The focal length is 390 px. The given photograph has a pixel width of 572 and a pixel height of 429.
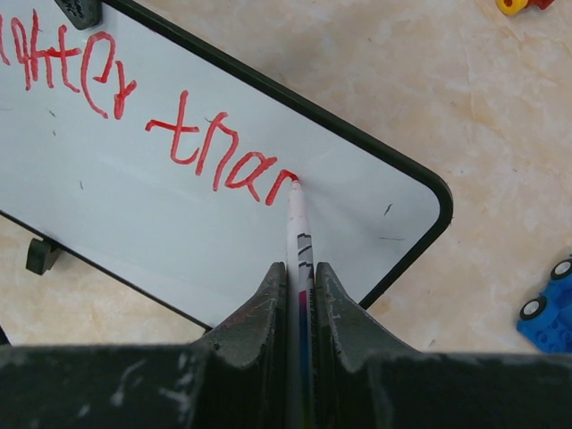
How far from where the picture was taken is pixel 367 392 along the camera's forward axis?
1.27 inches

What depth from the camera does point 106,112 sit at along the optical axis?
20.5 cm

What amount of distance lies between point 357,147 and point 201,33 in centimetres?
26.3

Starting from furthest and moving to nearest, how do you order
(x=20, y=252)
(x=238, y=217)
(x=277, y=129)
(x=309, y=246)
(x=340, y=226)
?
(x=20, y=252) → (x=238, y=217) → (x=340, y=226) → (x=277, y=129) → (x=309, y=246)

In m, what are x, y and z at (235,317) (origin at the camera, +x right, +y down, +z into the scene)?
(-0.012, 0.024, 0.091)

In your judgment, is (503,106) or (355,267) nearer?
(355,267)

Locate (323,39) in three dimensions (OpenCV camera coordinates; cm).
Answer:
(3.5, -16.5, 36.2)

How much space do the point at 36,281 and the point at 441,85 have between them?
0.40m

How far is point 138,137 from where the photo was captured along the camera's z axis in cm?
20.7

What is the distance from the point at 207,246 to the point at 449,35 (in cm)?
31.2

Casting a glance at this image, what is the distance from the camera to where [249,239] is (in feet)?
0.73

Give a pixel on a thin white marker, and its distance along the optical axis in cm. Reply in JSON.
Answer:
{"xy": [300, 236], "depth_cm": 14.8}

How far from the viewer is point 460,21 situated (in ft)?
1.21

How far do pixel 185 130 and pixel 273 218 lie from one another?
0.204 ft

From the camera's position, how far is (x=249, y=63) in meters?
0.36

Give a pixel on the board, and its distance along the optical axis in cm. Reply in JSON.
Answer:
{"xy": [160, 215], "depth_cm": 24.0}

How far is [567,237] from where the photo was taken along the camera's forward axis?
0.35m

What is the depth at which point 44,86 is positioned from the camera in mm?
211

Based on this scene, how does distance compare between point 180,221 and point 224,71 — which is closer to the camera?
point 224,71
